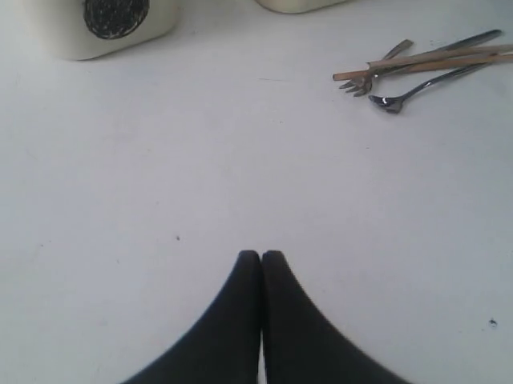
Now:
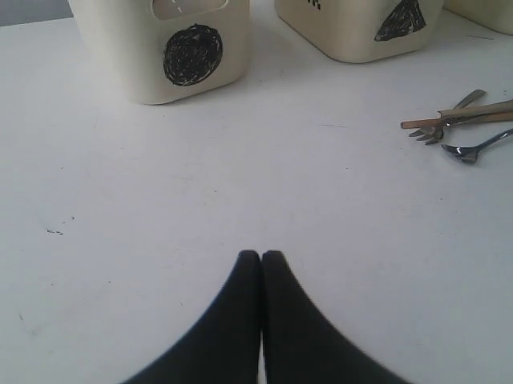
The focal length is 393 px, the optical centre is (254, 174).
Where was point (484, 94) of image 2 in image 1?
[412, 44]
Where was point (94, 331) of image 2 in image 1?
[28, 298]
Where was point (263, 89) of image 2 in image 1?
[196, 42]
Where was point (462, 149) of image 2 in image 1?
[387, 99]
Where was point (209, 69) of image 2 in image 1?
[136, 21]
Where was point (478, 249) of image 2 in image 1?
[397, 193]
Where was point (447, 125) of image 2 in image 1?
[375, 76]
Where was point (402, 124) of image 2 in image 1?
[334, 76]
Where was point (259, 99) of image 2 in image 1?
[192, 53]
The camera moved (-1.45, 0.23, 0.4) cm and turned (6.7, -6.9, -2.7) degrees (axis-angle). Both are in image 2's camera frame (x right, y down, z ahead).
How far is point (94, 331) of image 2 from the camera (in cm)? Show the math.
In image 1: (28, 298)
Lens distortion: small
Corrected for the turn = (28, 298) rotated by (-6.7, 6.9, 2.7) degrees = (73, 332)
Disparity in x = 73 - 94 = -21 px
Pixels from centre = 73 - 254 = -181 px
Depth = (focal length × move right - pixels from centre × move ahead) / disparity = (393 × (-1.45) - (-181) × 0.4) / (-21) = (-569.85 - (-72.4)) / (-21) = -497.45 / (-21) = 23.7 cm
